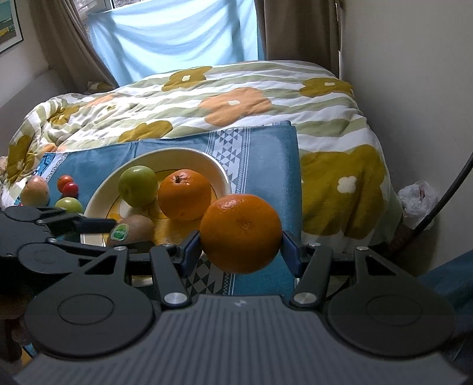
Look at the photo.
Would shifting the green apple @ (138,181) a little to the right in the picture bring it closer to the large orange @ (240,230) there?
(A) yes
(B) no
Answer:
(A)
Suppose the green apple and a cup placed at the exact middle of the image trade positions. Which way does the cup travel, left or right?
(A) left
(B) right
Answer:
(A)
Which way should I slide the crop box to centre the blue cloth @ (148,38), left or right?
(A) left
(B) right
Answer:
(A)
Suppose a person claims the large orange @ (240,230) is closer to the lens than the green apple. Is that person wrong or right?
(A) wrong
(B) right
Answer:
(B)
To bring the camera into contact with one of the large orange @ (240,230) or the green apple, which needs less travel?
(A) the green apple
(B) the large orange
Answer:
(B)
